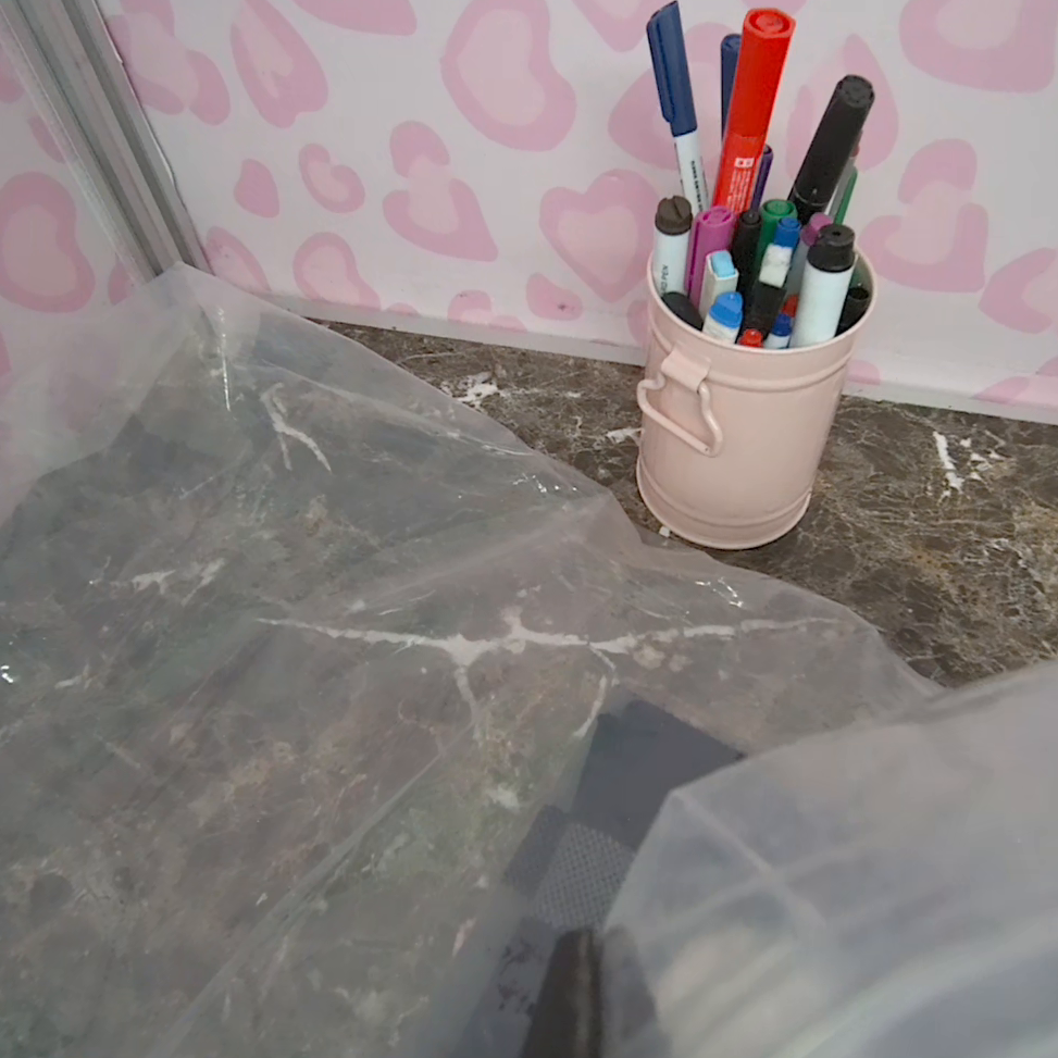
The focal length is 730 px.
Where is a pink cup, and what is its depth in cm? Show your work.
Location: (742, 408)
Edges: (643, 417), (830, 426)
Span in pixels = √((830 - 643)² + (426 - 417)²) = 187 px
True span ≈ 8.1 cm
Distance from the camera = focal length × true span / span in pixels = 730 × 8.1 / 187 = 31.6 cm
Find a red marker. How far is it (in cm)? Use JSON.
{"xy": [770, 27], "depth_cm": 22.6}
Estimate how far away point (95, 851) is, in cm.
28.4
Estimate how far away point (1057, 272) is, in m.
0.384
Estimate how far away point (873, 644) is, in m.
0.331
